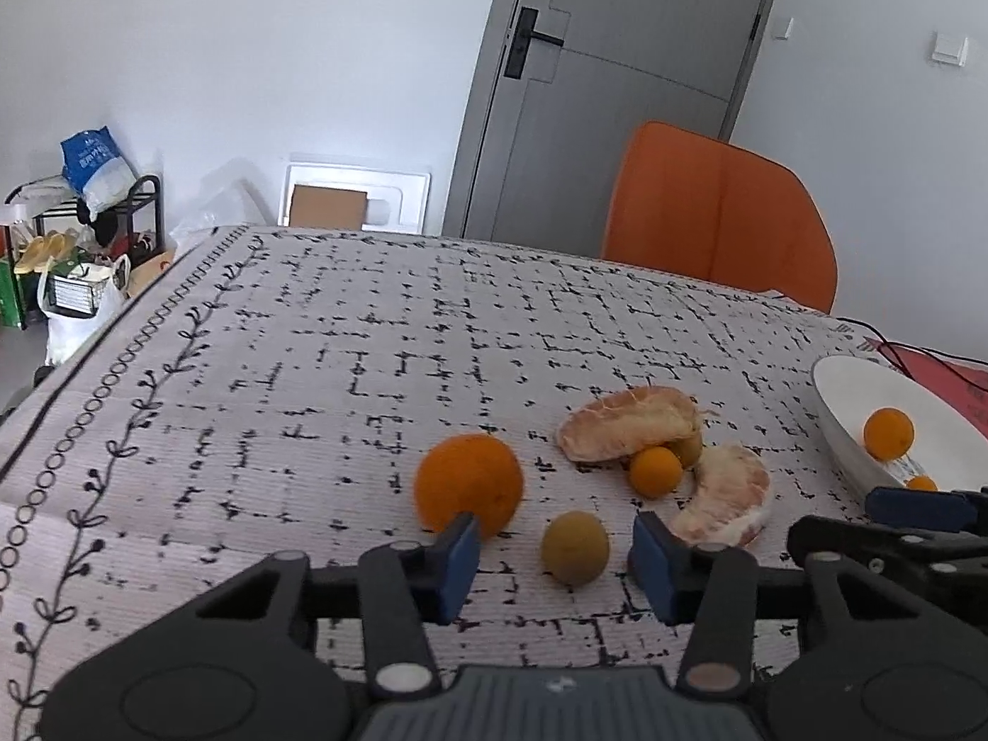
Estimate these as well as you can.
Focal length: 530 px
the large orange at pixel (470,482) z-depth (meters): 0.181
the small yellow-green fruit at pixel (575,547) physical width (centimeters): 2.6
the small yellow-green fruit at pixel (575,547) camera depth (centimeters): 18.6
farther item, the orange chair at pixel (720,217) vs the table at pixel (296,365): orange chair
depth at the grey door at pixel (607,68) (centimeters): 141.2
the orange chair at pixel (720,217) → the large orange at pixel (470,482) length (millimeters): 773
